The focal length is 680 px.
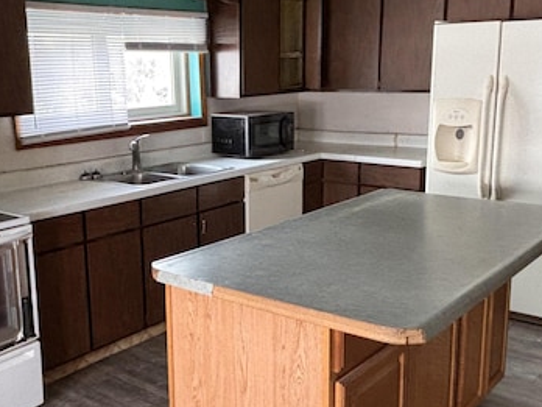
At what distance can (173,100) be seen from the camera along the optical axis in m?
4.49

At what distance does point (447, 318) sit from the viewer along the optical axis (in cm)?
167

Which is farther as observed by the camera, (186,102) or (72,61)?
(186,102)

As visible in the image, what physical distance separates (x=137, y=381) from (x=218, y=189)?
4.07 ft

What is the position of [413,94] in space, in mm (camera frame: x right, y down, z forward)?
(1010, -781, 4957)

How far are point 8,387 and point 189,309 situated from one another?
1219mm

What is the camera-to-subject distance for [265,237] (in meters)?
2.39

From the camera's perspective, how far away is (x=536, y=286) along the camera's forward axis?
390 cm

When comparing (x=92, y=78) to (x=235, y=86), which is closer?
(x=92, y=78)

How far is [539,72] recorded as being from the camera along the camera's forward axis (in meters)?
3.72

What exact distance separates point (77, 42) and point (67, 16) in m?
0.15

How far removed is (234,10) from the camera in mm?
4421

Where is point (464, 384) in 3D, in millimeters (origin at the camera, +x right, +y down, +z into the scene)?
(727, 683, 2642)

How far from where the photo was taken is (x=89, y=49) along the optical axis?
378 centimetres

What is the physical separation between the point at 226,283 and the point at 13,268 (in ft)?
4.14

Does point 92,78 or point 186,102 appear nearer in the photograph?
point 92,78

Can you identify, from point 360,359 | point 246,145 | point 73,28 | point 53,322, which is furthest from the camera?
point 246,145

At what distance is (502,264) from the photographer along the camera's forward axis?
2067mm

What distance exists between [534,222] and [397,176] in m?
1.90

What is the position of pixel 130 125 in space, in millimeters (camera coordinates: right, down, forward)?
(-865, -477, 4100)

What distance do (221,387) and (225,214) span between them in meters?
2.10

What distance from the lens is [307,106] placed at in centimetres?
545

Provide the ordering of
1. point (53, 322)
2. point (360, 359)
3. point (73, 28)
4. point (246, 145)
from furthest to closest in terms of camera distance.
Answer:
1. point (246, 145)
2. point (73, 28)
3. point (53, 322)
4. point (360, 359)
